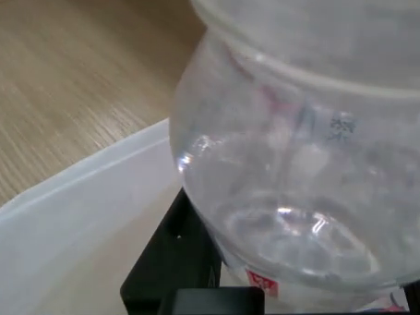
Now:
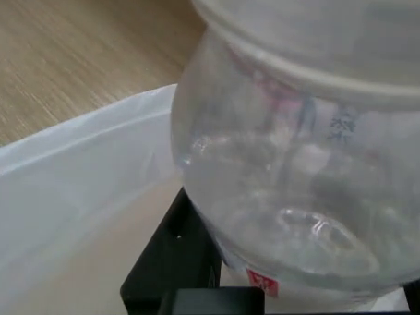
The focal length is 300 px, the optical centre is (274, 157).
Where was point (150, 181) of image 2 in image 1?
[164, 177]
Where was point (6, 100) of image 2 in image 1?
[45, 114]
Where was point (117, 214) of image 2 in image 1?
[140, 202]
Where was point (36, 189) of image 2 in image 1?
[76, 184]
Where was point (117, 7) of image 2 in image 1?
[128, 33]
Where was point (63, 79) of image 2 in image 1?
[88, 96]
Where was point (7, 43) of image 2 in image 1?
[40, 66]
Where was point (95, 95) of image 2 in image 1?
[114, 108]
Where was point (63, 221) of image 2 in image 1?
[99, 208]
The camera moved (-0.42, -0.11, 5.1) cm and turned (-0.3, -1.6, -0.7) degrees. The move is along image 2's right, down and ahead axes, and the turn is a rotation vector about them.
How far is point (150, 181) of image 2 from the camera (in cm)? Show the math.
Same point in image 1: (164, 177)
Lens distortion: small
Without the rotation = (164, 177) rotated by (0.3, 1.6, 0.7) degrees = (173, 174)
Disparity in x = 173 − 150 = 23 px
Pixels from centre = 173 − 274 = -101 px
Depth = (focal length × move right − pixels from centre × move ahead) ÷ disparity = (300 × (-0.42) − (-101) × 5.1) ÷ 23 = (-126 − (-515.1)) ÷ 23 = 389.1 ÷ 23 = 16.9 cm
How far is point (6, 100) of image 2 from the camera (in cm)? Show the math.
Same point in image 1: (45, 114)
Lens distortion: small
Without the rotation = (45, 114) rotated by (0.3, 1.6, 0.7) degrees = (58, 111)
Disparity in x = 58 − 6 = 52 px
Pixels from centre = 58 − 274 = -216 px
Depth = (focal length × move right − pixels from centre × move ahead) ÷ disparity = (300 × (-0.42) − (-216) × 5.1) ÷ 52 = (-126 − (-1101.6)) ÷ 52 = 975.6 ÷ 52 = 18.8 cm
